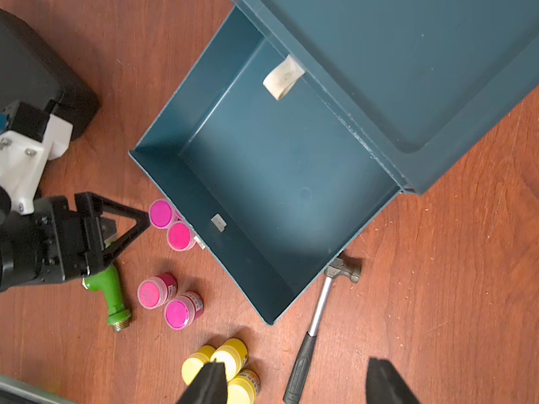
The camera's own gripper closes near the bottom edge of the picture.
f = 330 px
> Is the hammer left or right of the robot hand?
Right
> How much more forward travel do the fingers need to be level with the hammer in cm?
22.2 centimetres
